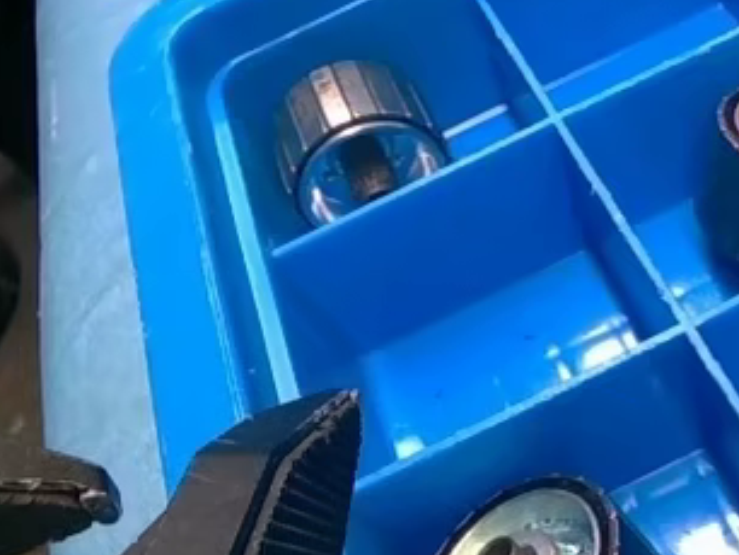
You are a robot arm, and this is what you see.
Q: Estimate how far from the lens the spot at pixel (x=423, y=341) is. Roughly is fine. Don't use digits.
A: One hundred ninety millimetres.
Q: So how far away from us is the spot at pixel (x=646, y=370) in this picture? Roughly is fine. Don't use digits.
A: One hundred thirty-five millimetres.
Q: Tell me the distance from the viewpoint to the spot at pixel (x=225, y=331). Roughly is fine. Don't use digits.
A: One hundred forty-six millimetres.
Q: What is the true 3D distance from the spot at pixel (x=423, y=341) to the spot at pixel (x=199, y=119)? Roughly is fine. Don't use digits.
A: Fifty-nine millimetres.
